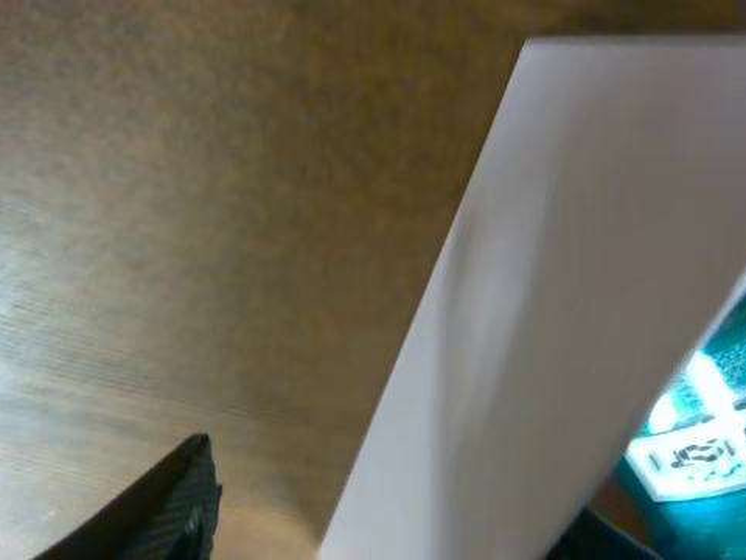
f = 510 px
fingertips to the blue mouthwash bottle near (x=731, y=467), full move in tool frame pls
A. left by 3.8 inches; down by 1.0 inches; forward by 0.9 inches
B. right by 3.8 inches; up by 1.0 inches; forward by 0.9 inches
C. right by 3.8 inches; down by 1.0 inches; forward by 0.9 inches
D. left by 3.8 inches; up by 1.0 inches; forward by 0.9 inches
C.
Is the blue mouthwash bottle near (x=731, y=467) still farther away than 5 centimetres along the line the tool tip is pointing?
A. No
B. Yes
A.
